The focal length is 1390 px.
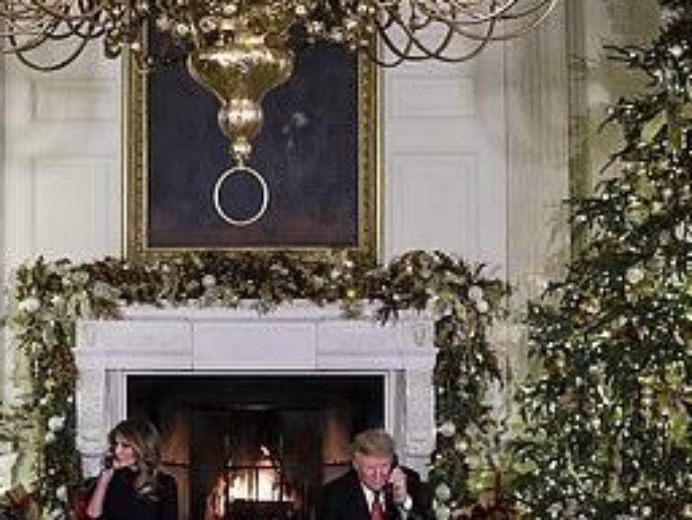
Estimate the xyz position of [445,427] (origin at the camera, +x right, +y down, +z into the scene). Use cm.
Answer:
(57, 97, 806)

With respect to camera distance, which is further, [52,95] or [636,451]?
[52,95]

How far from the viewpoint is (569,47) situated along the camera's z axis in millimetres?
8713

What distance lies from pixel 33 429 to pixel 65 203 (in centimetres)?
142

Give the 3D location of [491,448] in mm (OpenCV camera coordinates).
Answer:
(851, 1109, 8220)

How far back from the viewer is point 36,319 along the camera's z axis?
8.16 metres

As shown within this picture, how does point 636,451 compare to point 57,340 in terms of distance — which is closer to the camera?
point 636,451

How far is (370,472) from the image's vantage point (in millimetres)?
5353

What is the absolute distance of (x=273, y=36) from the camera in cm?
443

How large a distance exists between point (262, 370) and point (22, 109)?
2.29 meters

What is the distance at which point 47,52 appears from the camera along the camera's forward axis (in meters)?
8.66

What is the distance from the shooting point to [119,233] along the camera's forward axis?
8542mm

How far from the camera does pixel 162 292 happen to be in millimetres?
8139

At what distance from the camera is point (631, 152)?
718 cm

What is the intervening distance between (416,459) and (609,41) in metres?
2.85

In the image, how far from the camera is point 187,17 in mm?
4549

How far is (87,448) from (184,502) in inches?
26.5

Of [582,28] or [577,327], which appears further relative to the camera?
[582,28]

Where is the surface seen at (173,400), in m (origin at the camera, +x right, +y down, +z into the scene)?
(-1.03, 0.84, 8.23)

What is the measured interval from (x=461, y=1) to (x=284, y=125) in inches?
160

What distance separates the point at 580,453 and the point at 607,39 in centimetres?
300
